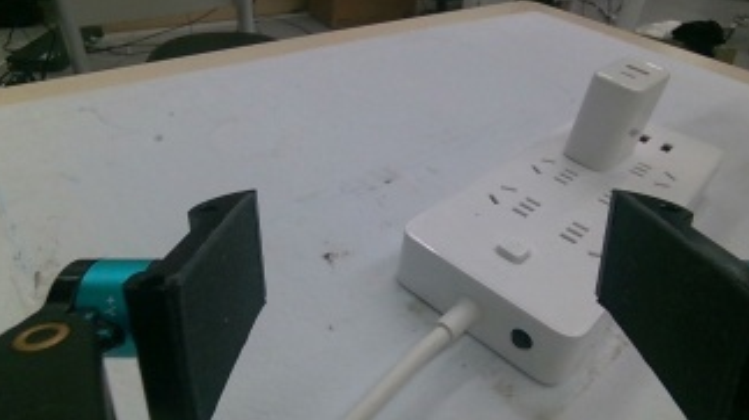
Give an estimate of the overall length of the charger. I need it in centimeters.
Roughly 6.4 cm.
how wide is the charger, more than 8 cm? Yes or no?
No.
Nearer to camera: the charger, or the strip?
The strip.
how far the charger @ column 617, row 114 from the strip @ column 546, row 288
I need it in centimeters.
Roughly 12.0 cm.
